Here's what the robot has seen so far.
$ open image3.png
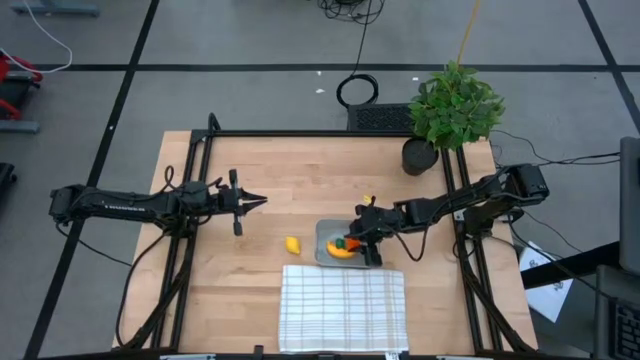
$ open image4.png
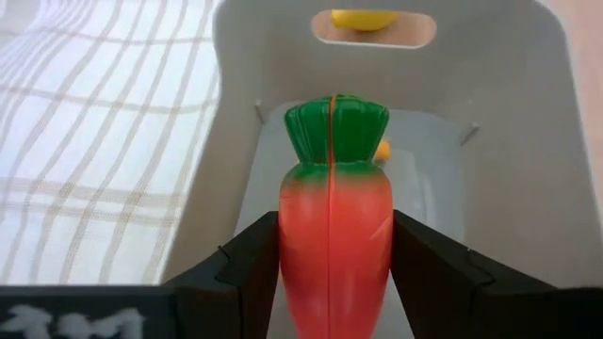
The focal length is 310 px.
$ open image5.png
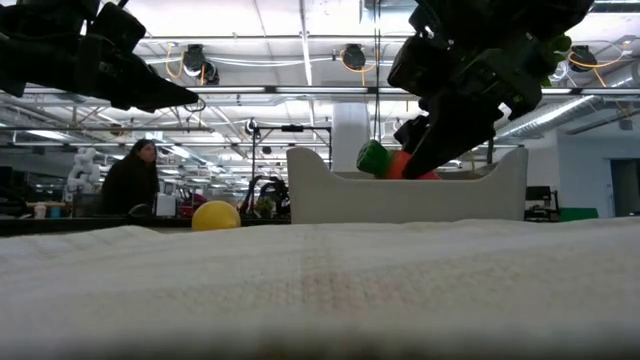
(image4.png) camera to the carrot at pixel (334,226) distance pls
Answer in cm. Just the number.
9.3
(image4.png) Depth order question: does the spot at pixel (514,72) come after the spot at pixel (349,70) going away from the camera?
nope
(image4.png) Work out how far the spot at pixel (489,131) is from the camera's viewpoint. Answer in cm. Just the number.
15.5
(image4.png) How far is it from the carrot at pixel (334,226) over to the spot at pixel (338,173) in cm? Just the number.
1.7
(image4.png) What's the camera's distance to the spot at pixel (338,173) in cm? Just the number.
9.9
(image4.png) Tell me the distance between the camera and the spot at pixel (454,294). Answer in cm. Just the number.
6.3
